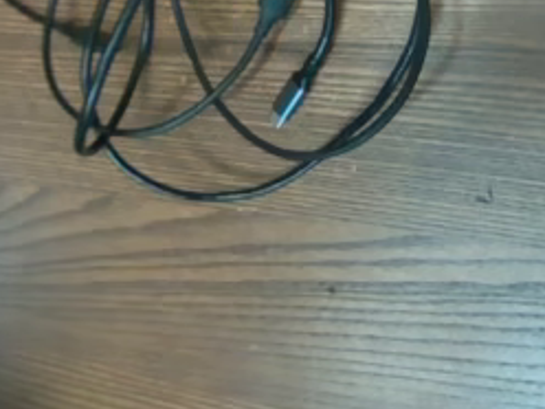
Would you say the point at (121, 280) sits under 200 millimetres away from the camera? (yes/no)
No
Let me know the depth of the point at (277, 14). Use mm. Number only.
324
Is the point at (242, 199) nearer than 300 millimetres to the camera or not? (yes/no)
No
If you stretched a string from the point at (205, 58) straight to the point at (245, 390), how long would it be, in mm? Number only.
193
